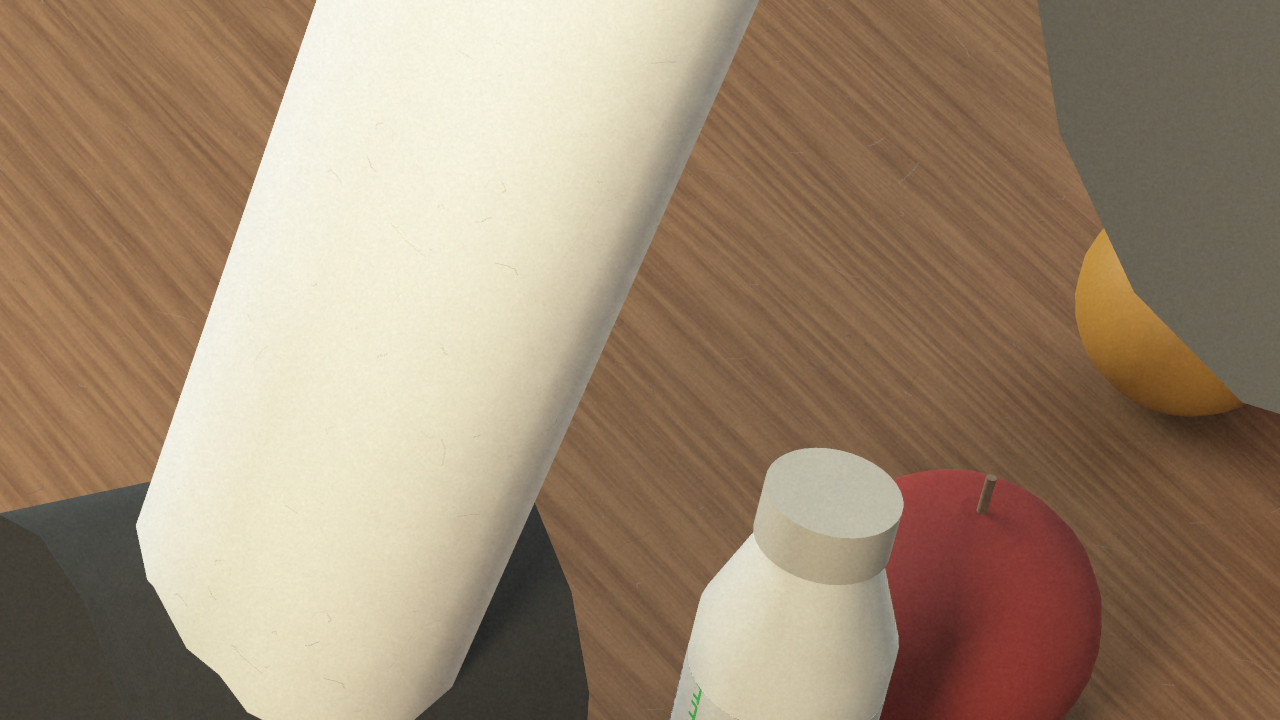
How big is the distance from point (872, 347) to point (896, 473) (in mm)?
54

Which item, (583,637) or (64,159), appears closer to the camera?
(583,637)

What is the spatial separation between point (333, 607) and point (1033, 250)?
17.93 inches

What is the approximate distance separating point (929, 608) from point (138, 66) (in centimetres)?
32.9

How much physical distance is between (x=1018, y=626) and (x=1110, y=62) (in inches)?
21.90

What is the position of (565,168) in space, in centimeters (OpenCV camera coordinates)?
(-1.3, -3.2, 76.0)

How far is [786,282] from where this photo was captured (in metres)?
1.233

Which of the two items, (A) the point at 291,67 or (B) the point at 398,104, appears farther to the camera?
(A) the point at 291,67

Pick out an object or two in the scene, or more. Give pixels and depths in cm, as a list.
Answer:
- bottle (801,601): 95.9 cm

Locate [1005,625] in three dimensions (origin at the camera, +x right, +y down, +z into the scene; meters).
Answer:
(0.084, 0.061, 1.044)

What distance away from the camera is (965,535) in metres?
1.052

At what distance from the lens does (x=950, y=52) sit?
4.402 feet

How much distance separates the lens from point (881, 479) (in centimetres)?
96.6

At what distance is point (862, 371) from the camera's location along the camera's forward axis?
120.7 cm

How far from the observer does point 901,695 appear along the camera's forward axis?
1050 millimetres

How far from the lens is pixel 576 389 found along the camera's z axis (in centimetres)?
82.6

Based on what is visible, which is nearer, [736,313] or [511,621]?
[511,621]

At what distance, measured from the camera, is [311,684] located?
2.850 feet
